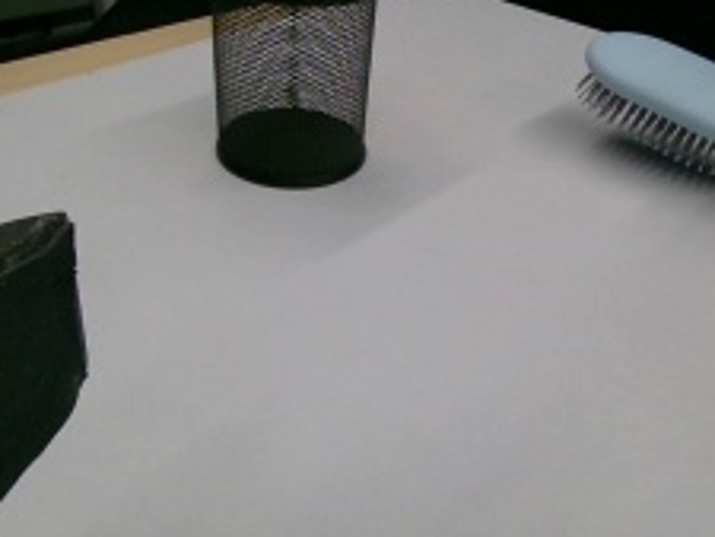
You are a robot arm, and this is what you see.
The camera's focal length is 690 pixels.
Farther one, the surface at (11,204) or the surface at (131,23)?
surface at (131,23)
How far is the surface at (131,23) located from the surface at (93,115) in m?
0.82
Judging from the image, how far is the surface at (11,204) from the surface at (649,49) in m?
0.35
